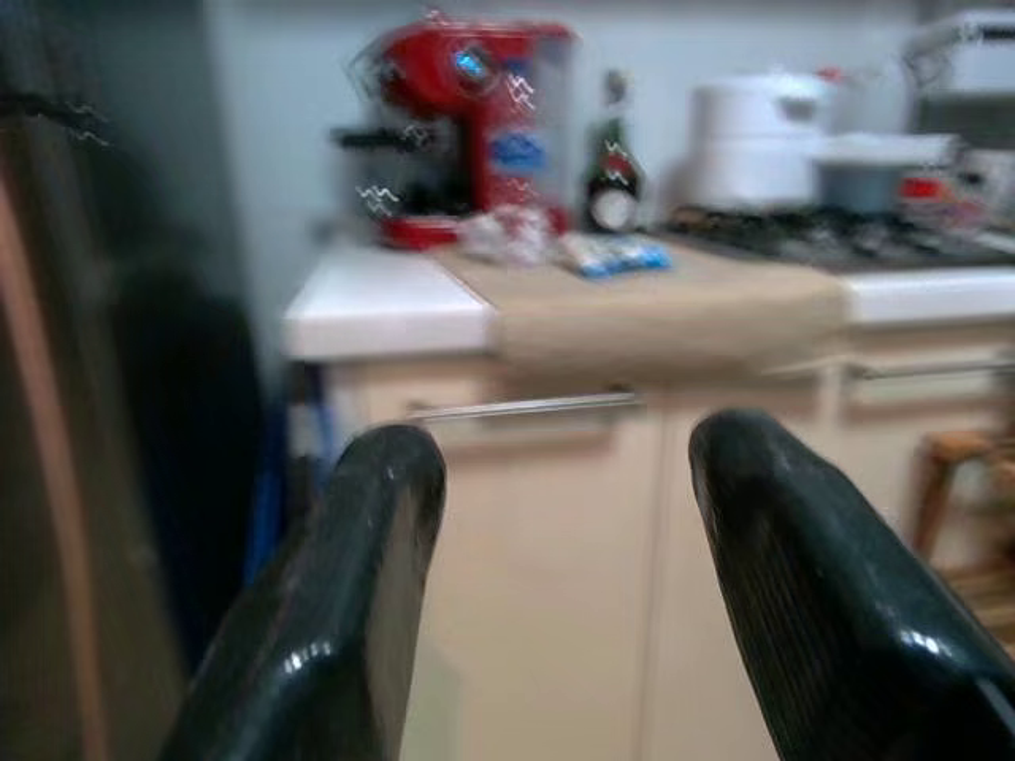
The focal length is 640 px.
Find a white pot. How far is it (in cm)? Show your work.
Position in the image: (755, 103)
Endpoints: (694, 108), (832, 104)
Size in the image = √((832 - 694)² + (108 - 104)²) = 138 px
Physical size ≈ 17.6 cm
Distance = focal length · physical size / size in the image = 640 · 17.6 / 138 = 81.6 cm
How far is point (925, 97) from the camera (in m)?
1.027
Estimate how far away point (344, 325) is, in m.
0.490
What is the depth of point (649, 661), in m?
0.695
